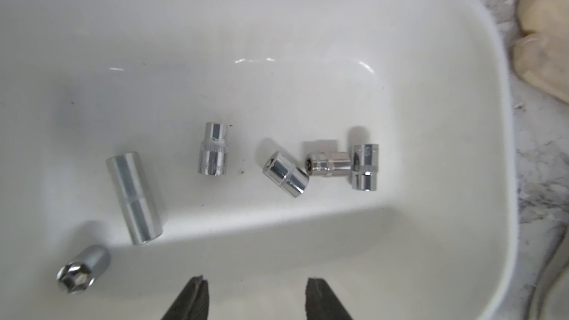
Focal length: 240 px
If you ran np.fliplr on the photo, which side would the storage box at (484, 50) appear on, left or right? left
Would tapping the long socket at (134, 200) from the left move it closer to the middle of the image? yes
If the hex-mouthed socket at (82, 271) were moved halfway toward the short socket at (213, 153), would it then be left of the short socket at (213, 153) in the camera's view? yes
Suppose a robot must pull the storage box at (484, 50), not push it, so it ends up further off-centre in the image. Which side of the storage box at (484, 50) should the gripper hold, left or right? right
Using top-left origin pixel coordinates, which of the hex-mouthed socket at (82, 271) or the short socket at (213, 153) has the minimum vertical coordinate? the short socket
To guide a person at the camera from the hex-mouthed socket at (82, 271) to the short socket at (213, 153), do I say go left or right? right
